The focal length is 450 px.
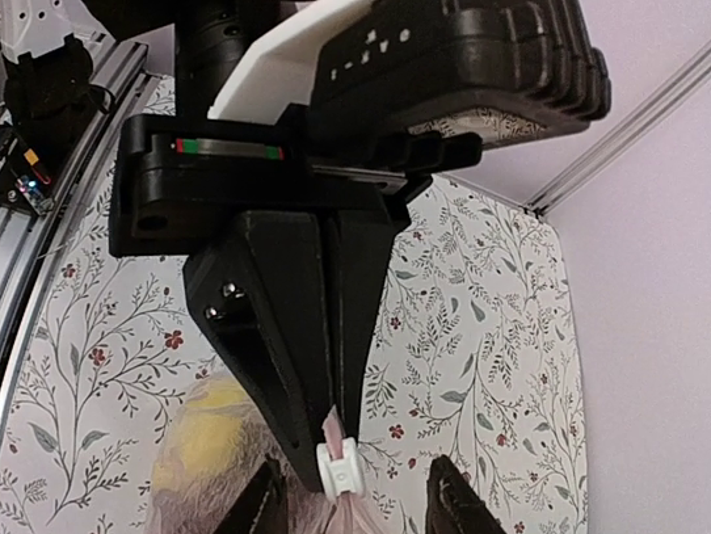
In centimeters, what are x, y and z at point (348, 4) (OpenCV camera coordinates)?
(-0.1, -4.9, 7.3)

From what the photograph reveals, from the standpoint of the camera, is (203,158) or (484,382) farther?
(484,382)

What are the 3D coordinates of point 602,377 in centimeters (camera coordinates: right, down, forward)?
(36.7, 16.7, 58.3)

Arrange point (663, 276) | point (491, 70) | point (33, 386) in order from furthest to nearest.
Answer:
point (663, 276)
point (33, 386)
point (491, 70)

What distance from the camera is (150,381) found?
37.4cm

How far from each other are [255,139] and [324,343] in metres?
0.06

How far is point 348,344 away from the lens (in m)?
0.12

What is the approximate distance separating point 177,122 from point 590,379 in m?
0.68

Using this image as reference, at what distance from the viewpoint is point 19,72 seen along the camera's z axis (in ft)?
0.95

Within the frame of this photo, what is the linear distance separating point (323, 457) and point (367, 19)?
97 mm

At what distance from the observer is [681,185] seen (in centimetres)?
51.7

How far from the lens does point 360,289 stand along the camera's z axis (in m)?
0.12

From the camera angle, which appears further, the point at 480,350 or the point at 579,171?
the point at 579,171

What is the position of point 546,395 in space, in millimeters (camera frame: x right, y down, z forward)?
(267, 182, 571)

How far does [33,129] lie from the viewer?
352mm

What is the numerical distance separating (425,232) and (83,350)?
44.8 centimetres

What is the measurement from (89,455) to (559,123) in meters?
0.41

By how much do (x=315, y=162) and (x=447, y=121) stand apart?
2.12 inches

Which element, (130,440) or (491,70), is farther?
(130,440)

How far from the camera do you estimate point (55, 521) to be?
0.913 ft

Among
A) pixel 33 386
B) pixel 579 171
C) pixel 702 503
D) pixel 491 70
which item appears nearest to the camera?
pixel 491 70

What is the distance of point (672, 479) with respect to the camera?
16.59 inches

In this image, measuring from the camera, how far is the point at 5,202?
1.192 feet
